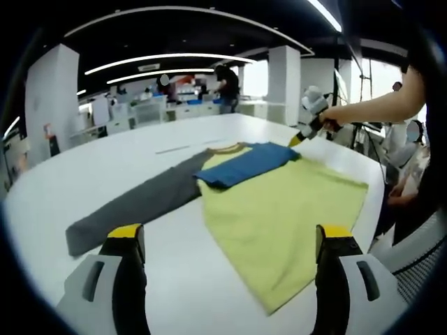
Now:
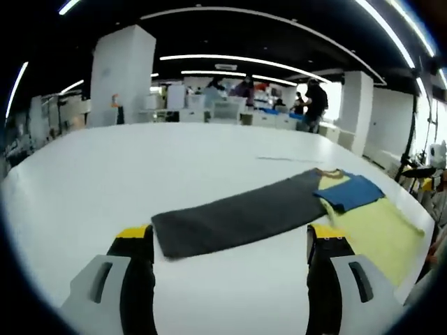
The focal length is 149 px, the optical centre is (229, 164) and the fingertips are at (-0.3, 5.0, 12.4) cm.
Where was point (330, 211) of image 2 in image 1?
[204, 190]
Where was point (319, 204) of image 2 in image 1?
[194, 186]
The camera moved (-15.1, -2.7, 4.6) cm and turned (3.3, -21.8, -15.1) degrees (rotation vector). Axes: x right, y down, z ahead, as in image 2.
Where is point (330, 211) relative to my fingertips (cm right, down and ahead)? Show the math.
Same point in image 1: (204, 190)
Lens distortion: too large to triangulate
Estimated depth ≈ 23.1 cm
Right of the camera ≈ 19.5 cm
Down from the camera ≈ 9.3 cm
Offset = (right, down, depth) − fingertips = (19.5, 9.3, 23.1) − (-0.3, 5.0, 12.4) = (19.8, 4.3, 10.7) cm
Between the fingers? no
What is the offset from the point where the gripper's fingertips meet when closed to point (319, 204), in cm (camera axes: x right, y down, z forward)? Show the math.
Same point in image 1: (194, 186)
Lens distortion: too large to triangulate
Estimated depth ≈ 26.1 cm
Right of the camera ≈ 18.7 cm
Down from the camera ≈ 8.5 cm
Offset = (right, down, depth) − fingertips = (18.7, 8.5, 26.1) − (-0.3, 5.0, 12.4) = (19.0, 3.5, 13.7) cm
Between the fingers? no
